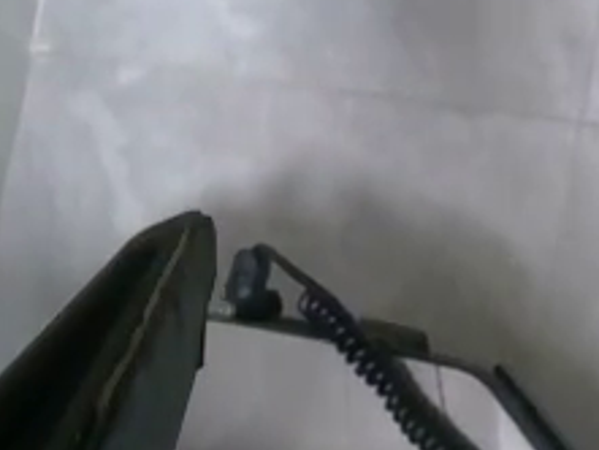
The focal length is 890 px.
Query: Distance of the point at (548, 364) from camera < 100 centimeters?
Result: Yes
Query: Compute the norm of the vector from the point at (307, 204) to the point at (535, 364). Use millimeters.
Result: It comes to 263 millimeters.
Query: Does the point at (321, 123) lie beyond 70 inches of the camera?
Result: No
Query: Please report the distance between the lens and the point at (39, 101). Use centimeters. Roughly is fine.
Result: It's 99 centimeters away.
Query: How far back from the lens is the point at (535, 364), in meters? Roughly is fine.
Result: The point at (535, 364) sits about 0.75 meters away.
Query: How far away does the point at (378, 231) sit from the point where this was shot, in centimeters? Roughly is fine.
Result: Maybe 82 centimeters.
